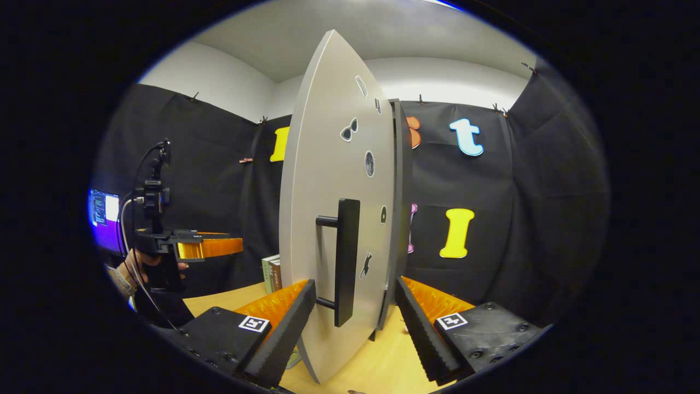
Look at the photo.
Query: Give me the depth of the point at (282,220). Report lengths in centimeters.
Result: 12.6 centimeters
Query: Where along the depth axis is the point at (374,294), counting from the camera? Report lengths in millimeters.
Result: 318 millimeters
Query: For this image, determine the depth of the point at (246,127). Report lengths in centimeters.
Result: 122.1 centimeters
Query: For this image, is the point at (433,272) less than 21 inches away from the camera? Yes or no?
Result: no
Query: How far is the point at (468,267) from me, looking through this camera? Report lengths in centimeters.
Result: 68.3 centimeters
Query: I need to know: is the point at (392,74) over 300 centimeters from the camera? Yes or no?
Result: no
